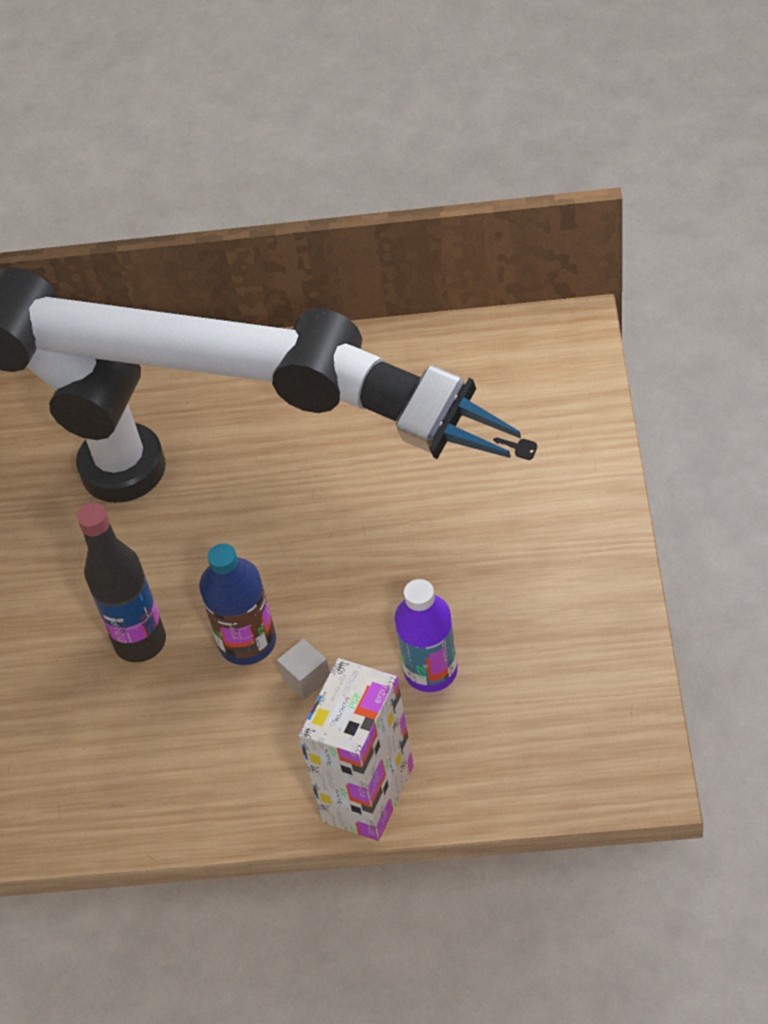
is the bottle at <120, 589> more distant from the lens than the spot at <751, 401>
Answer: no
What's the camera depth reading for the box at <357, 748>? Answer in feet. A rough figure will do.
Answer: 5
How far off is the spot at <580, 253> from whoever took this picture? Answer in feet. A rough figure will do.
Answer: 7
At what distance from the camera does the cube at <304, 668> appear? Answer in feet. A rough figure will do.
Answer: 6
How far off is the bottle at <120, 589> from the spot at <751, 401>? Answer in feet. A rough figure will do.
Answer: 5
